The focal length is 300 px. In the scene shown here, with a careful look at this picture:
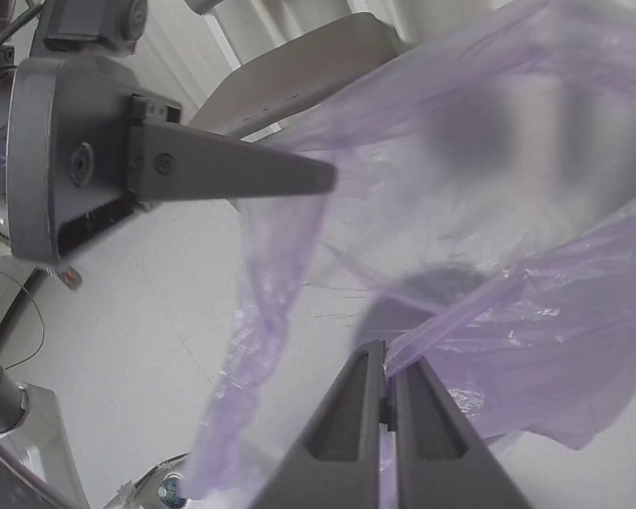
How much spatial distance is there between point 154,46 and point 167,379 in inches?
51.28

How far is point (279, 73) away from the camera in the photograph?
42.7 centimetres

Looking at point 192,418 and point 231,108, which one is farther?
point 192,418

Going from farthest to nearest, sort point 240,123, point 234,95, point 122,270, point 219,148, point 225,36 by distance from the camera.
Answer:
point 122,270 > point 225,36 > point 234,95 > point 240,123 > point 219,148

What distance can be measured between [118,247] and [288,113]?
1.565 meters

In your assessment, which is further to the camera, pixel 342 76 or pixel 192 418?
pixel 192 418

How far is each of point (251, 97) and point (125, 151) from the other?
1.206 feet

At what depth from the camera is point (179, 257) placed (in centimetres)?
114.1

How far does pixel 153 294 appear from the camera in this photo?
110.1cm

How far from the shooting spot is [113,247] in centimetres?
157.3

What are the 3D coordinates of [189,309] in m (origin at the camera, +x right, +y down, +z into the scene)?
(-0.400, 0.177, 0.947)

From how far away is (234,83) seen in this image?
0.531 m

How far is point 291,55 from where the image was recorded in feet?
1.546

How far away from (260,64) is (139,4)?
526mm

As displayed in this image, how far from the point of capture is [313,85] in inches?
13.29

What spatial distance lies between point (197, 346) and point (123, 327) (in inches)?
19.20

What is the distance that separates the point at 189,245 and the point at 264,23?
82.2 cm

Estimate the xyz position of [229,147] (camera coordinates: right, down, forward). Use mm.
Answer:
(-33, -37, 104)

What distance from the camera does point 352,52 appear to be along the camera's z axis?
348mm

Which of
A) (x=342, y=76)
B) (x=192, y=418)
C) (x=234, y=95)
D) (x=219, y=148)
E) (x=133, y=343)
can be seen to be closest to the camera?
(x=219, y=148)

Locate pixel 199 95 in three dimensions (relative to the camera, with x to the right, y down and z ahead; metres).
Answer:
(-0.551, -0.662, 1.197)

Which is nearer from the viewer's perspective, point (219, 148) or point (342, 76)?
point (219, 148)

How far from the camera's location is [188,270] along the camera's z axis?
1065 mm
